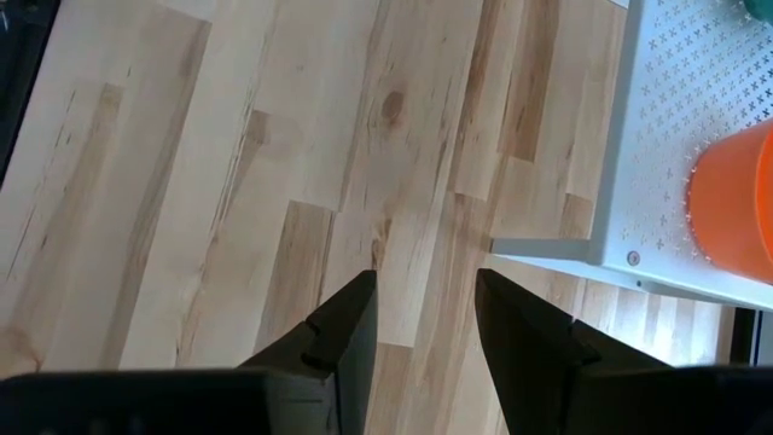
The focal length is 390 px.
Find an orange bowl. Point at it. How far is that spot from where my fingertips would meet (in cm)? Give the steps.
Where the fingertips would meet: at (431, 285), depth ≈ 10.9 cm
Orange bowl: at (731, 198), depth ≈ 23.0 cm
Ahead = object depth - fingertip depth = 23.0 - 10.9 = 12.1 cm
Right of the fingertips ≈ 18.9 cm
Down from the fingertips ≈ -3.0 cm
Straight-line distance = √(ahead² + right² + down²) = √(12.1² + 18.9² + (-3.0)²) = 22.6 cm
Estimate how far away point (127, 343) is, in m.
0.28
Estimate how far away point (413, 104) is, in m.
0.35
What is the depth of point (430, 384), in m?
0.35
